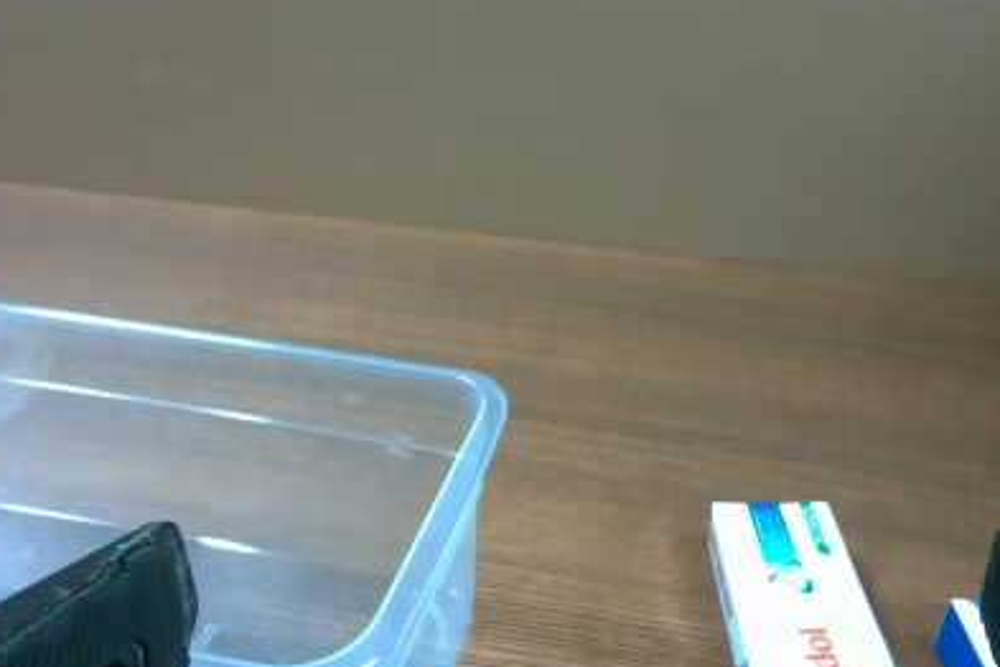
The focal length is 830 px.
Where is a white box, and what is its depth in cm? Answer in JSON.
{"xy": [812, 660], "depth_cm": 28.5}
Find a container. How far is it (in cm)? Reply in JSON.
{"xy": [26, 428], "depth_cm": 32.9}
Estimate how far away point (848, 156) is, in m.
0.589
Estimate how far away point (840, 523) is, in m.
0.383
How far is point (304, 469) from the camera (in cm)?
30.5
